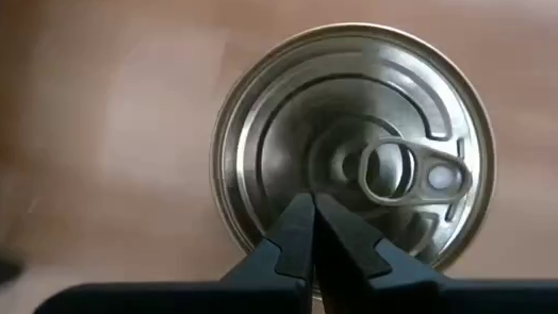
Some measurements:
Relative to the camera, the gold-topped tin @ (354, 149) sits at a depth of 14 cm.
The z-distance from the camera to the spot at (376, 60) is 14 cm.
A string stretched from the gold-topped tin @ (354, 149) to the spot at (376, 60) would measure 4 cm.
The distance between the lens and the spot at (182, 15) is 15 cm.
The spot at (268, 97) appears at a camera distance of 14 cm.
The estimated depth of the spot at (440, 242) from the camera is 14 cm.
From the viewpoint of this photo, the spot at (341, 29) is 14 cm away.
